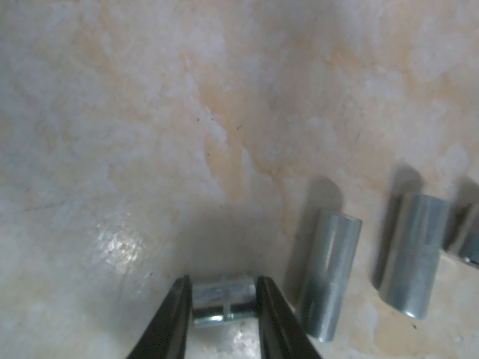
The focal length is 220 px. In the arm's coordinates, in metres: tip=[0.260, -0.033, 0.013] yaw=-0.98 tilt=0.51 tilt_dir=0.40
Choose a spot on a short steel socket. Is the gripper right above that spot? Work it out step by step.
Short steel socket: at (222, 303)
Going straight down, the gripper lands at: (229, 288)
Offset right in the picture ≈ -0.004 m
Offset up in the picture ≈ -0.002 m
Picture right, in the arm's axes = (cos(yaw), sin(yaw)) = (cos(-0.98), sin(-0.98)) = (0.557, -0.830)
Picture up, in the arm's axes = (-sin(yaw), cos(yaw)) = (0.830, 0.557)
Move = offset right × picture right + offset up × picture up = -0.004 × (0.557, -0.830) + (-0.002) × (0.830, 0.557) = (-0.004, 0.002) m
New position = tip + move = (0.260, -0.033) + (-0.004, 0.002) = (0.256, -0.031) m
Length of the move = √((-0.004)² + 0.002²) = 0.004 m
Lined up (within 0.02 m)? 0.004 < 0.02, so yes
